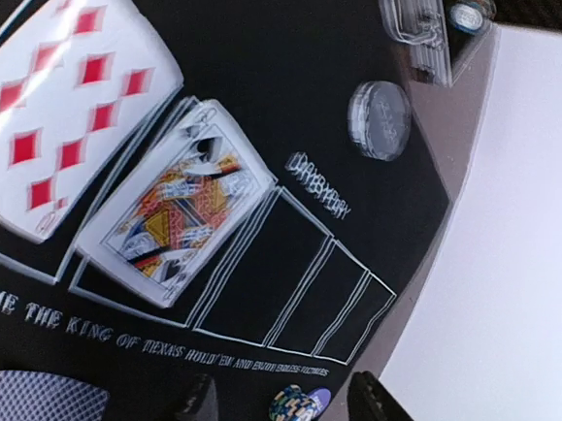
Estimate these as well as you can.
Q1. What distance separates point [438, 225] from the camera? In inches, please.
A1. 15.3 in

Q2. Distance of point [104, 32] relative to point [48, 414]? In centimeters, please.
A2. 16.6 cm

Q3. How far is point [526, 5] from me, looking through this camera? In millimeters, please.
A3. 281 mm

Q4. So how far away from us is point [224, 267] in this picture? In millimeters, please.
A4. 176 mm

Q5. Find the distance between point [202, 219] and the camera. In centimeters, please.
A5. 15.6 cm

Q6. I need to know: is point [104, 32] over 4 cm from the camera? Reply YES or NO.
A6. YES

